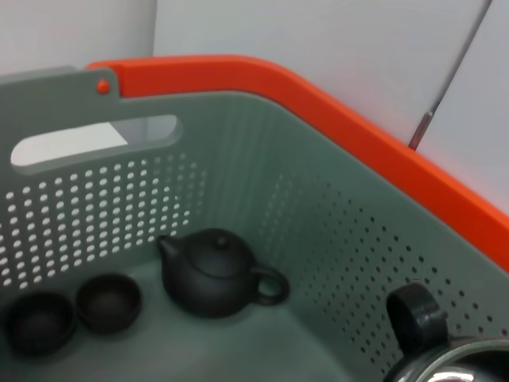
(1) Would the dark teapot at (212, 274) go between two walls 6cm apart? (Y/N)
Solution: N
